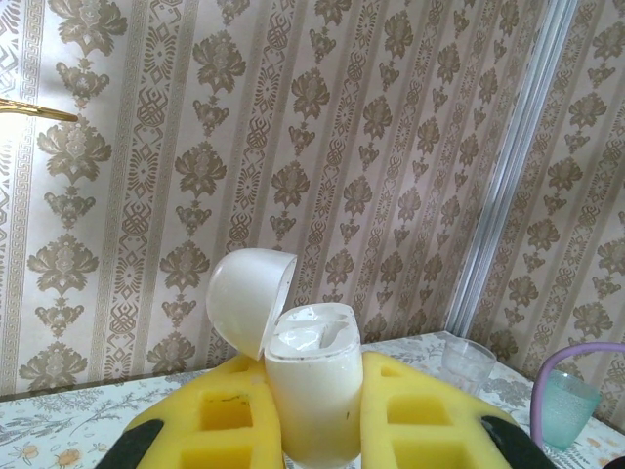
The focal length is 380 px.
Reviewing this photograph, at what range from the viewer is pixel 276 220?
0.59 meters

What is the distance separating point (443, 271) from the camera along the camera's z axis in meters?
0.90

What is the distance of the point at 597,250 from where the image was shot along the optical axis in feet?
2.47

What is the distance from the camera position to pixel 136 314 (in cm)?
50.4

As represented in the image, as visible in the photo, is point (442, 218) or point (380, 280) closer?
point (380, 280)

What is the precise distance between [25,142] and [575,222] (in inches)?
36.73

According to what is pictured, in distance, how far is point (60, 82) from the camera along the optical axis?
0.39m

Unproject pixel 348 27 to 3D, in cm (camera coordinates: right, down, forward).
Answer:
(4.8, -30.7, 56.0)

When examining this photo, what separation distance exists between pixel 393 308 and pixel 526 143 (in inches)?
19.19

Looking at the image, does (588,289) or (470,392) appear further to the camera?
(588,289)

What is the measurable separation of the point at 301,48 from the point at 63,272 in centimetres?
41.9

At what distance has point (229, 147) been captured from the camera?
1.681 feet

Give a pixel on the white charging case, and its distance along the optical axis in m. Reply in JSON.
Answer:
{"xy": [314, 375], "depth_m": 0.070}

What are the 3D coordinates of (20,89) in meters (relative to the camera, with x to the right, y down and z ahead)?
(-0.293, -0.144, 0.374)

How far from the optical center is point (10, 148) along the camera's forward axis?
382mm

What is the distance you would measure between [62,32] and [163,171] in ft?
0.55

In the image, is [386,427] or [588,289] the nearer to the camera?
[386,427]

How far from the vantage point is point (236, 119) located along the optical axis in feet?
1.66
